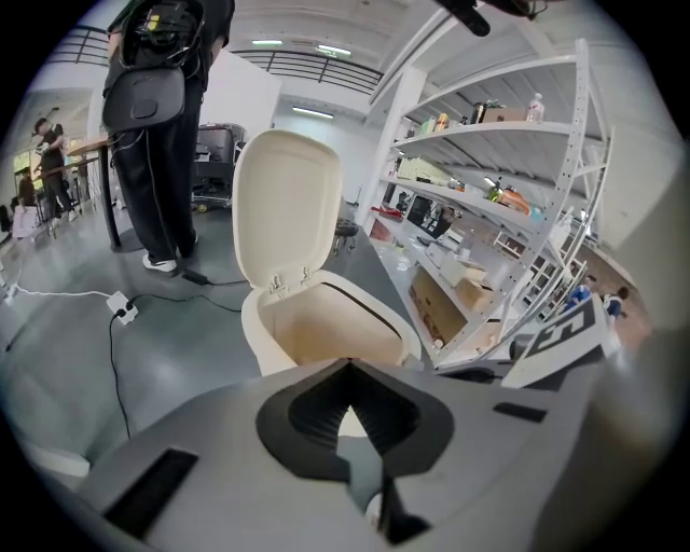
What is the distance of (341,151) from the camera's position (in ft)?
13.59

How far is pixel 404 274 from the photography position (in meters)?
1.63

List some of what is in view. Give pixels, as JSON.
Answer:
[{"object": "white shelving rack", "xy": [516, 216]}]

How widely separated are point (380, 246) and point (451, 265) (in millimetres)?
1464

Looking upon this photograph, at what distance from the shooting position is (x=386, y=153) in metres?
1.65

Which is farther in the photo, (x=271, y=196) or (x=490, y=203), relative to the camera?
(x=490, y=203)

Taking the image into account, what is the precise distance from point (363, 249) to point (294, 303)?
130.2cm

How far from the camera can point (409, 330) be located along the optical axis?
272 mm

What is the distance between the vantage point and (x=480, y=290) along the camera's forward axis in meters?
0.55

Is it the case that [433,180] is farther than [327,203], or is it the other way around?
[433,180]

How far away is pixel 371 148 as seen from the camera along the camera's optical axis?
4.12m

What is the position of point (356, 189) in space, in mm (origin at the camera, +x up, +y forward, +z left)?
(2823, 4839, -258)

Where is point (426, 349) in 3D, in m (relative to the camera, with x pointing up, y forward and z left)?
(-0.384, 0.770, -0.411)

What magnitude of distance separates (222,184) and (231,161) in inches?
13.01

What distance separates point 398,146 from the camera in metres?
1.44

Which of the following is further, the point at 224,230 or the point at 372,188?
the point at 372,188

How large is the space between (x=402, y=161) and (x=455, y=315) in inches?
53.70

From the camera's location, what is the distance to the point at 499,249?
72.4cm
